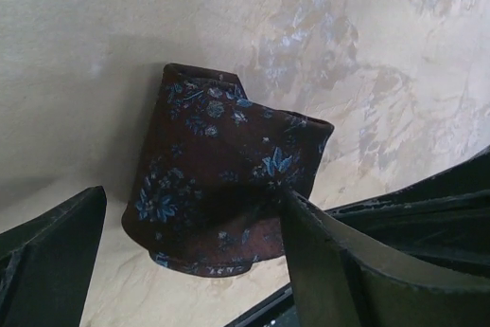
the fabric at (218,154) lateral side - Right
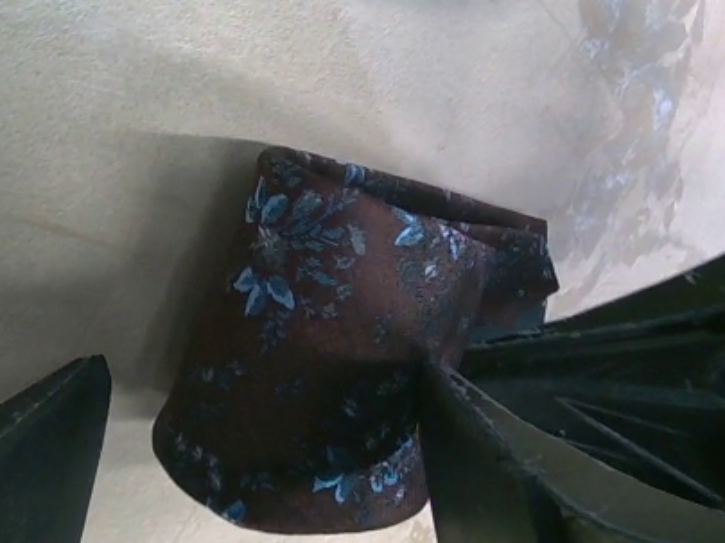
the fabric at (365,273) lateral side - Right
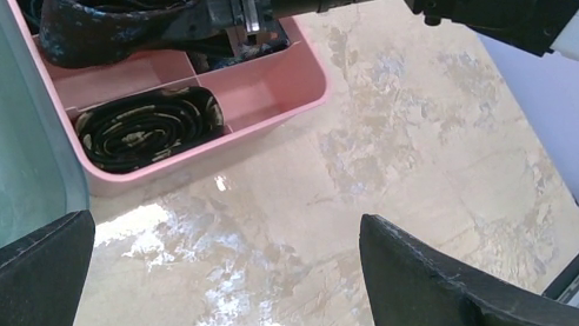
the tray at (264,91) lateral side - Right
